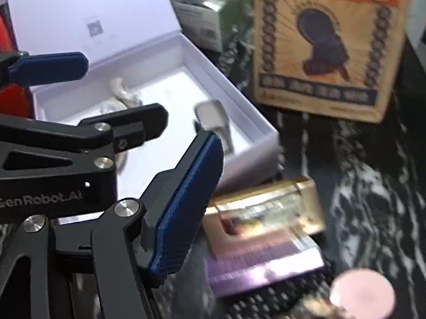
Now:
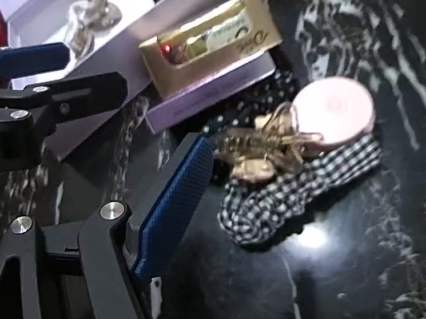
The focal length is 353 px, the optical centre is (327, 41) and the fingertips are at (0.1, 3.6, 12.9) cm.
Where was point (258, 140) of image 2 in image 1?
out of view
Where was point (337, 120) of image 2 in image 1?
[366, 308]
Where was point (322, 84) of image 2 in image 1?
[357, 275]
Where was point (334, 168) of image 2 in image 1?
out of view
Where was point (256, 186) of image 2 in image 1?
out of view
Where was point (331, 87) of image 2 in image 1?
[365, 279]
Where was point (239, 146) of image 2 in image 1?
out of view
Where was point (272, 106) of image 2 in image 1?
[315, 286]
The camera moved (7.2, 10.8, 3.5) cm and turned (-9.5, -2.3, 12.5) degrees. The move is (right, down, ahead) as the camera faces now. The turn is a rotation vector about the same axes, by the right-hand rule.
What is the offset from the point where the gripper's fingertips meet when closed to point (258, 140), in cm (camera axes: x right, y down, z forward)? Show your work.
Match in image 1: out of view, so can't triangulate
Depth ≈ 18.4 cm
Right of the camera ≈ -3.8 cm
Down from the camera ≈ 5.4 cm
Offset = (right, down, depth) - fingertips = (-3.8, 5.4, 18.4) - (0.1, 3.6, 12.9) = (-3.9, 1.8, 5.5) cm
Between the fingers? no
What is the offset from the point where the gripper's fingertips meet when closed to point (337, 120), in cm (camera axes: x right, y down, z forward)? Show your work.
Match in image 1: (366, 308)
Lens distortion: too large to triangulate
Depth ≈ 20.4 cm
Right of the camera = (x - centre x) × depth / focal length = (337 - 327) × 20.4 / 353 = 0.6 cm
Down from the camera = (y - centre y) × depth / focal length = (120 - 41) × 20.4 / 353 = 4.6 cm
Offset = (right, down, depth) - fingertips = (0.6, 4.6, 20.4) - (0.1, 3.6, 12.9) = (0.5, 1.0, 7.5) cm
Between the fingers? no
